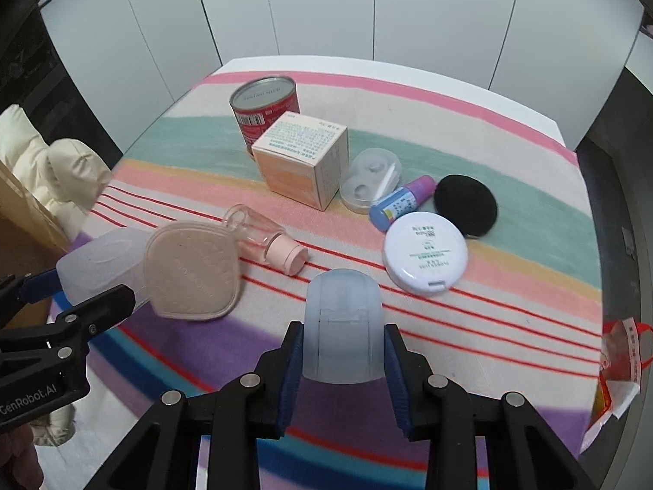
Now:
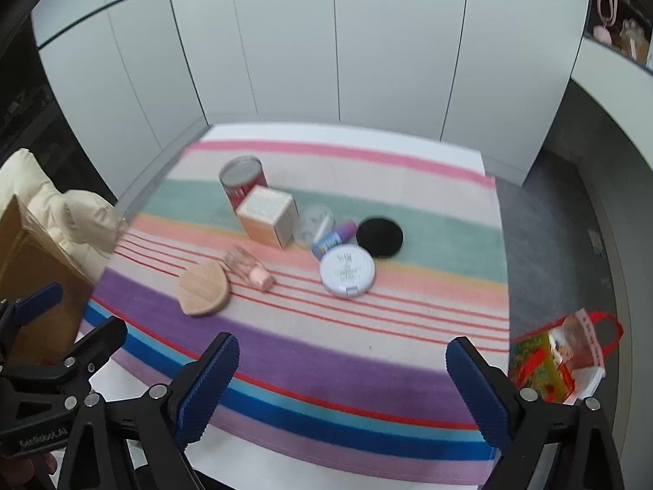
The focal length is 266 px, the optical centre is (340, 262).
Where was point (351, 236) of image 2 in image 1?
[427, 199]
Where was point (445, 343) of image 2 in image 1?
[548, 369]
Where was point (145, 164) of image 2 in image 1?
[154, 116]
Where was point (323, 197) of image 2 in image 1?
[381, 140]
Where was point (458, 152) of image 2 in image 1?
[535, 116]
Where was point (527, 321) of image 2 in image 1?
hidden
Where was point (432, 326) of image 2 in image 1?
[533, 345]
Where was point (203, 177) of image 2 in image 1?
[209, 111]
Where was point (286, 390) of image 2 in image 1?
[323, 439]
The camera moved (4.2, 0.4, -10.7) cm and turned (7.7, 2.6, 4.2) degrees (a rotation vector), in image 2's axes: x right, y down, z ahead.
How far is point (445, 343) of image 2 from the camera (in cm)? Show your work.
Same point in image 1: (548, 369)
Lens distortion: too large to triangulate
Estimated depth ≈ 24.1 cm
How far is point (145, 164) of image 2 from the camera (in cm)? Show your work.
Same point in image 1: (154, 116)
Lens distortion: too large to triangulate
Estimated depth ≈ 105.9 cm
